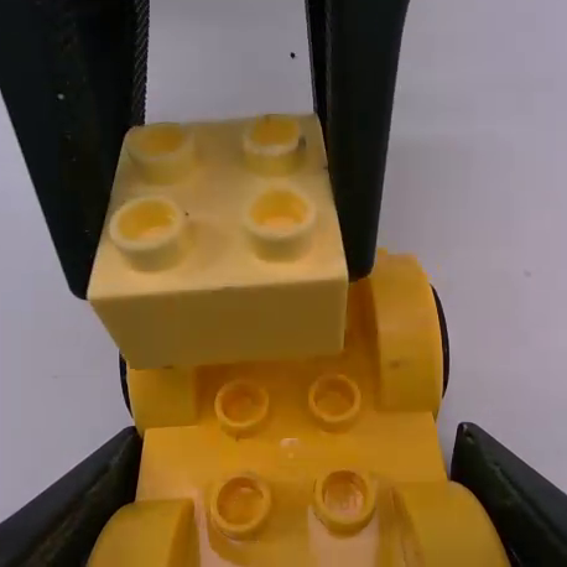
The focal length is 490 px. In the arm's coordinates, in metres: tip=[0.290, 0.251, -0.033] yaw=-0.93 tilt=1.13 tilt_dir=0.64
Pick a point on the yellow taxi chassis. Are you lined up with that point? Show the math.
Yellow taxi chassis: at (287, 448)
Where the gripper would land if lowered vertically: (303, 453)
Offset right in the picture ~ -0.002 m
Offset up in the picture ~ -0.005 m
Picture right, in the arm's axes = (cos(yaw), sin(yaw)) = (cos(-0.93), sin(-0.93)) = (0.598, -0.802)
Picture up, in the arm's axes = (-sin(yaw), cos(yaw)) = (0.802, 0.598)
Move = offset right * picture right + offset up * picture up = -0.002 * (0.598, -0.802) + (-0.005) * (0.802, 0.598) = (-0.005, -0.001) m
Goal = tip + move = (0.290, 0.251) + (-0.005, -0.001) = (0.285, 0.250) m
Length of the move = sqrt((-0.005)**2 + (-0.001)**2) = 0.005 m
Lined up (within 0.02 m)? 0.005 < 0.02, so yes
